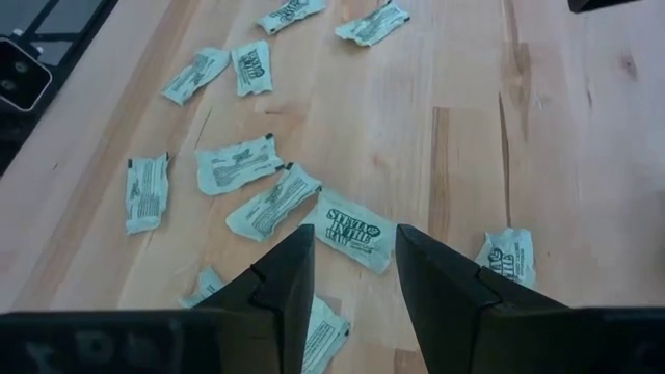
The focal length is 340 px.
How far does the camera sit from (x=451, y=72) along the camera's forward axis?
246 mm

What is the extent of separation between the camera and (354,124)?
236 mm

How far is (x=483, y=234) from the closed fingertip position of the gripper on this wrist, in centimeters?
11.1

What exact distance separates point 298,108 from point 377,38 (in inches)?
3.44

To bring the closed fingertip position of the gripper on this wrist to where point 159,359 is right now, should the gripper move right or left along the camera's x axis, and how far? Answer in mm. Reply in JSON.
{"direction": "left", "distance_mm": 29}

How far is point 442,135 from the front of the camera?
0.223m

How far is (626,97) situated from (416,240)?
220 mm

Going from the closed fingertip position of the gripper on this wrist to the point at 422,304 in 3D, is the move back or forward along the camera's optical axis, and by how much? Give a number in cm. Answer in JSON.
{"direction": "back", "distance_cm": 2.1}

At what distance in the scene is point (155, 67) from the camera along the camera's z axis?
0.954 ft

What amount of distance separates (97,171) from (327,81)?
0.183 metres

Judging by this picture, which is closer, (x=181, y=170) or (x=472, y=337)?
(x=472, y=337)

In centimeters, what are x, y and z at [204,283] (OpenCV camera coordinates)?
(-7.4, 5.7, 19.7)

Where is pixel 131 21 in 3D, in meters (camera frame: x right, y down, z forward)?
(-0.194, -0.159, 0.326)

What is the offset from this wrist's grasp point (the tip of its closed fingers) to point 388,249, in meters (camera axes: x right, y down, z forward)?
(0.021, 0.017, 0.078)

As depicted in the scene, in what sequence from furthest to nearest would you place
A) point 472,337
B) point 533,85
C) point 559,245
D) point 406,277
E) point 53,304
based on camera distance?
point 533,85 → point 53,304 → point 559,245 → point 406,277 → point 472,337

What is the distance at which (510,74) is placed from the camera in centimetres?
23.8

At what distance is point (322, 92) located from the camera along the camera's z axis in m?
0.253

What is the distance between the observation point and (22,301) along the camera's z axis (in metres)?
0.208

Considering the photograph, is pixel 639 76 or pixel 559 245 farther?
pixel 639 76

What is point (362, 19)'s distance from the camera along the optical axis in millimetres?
280

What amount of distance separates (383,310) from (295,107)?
152 mm

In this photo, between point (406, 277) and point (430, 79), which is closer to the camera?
point (406, 277)

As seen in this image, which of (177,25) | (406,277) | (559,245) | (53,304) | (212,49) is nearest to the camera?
(406,277)

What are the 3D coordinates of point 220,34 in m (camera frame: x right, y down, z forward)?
(-0.097, -0.133, 0.299)

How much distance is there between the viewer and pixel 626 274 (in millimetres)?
171

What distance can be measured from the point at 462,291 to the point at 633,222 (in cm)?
17.9

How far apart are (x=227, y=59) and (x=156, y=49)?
76 mm
